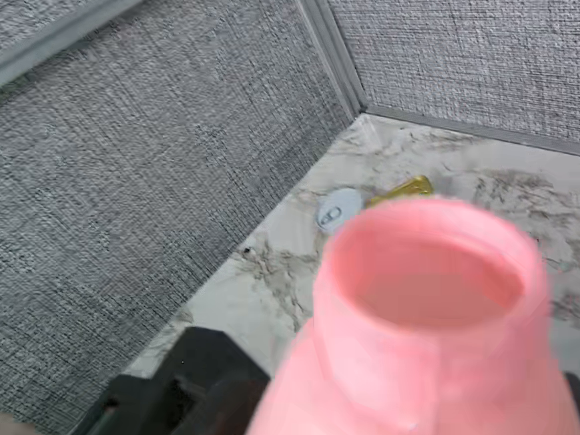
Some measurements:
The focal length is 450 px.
Question: Find the distance between the surface at (333,99) and the camera. In m, please. A rough figure will do.
Answer: about 0.94 metres

Question: How much distance separates the camera from the surface at (392,164)? In m, please. A rough figure will do.
Answer: about 0.77 metres

Question: How far off is the surface at (572,231) from whoever took this picture? In m, please. A rough figure will do.
Answer: about 0.51 metres

Question: How far away from the viewer does the surface at (500,171) sit? In m, please. A rough figure will do.
Answer: about 0.63 metres

Question: What's the depth of the surface at (209,231) in this frame? In m, please. A rough figure will do.
Answer: about 0.86 metres

Question: How far do you reckon the surface at (175,223) is from the surface at (333,99)? In m, please. A rough figure will do.
Answer: about 0.38 metres

Question: Estimate depth: the surface at (416,161). In m, please. A rough figure will do.
Answer: about 0.74 metres

Question: The surface at (175,223) is how far from the camera? In m, please. A rough figure will do.
Answer: about 0.82 metres

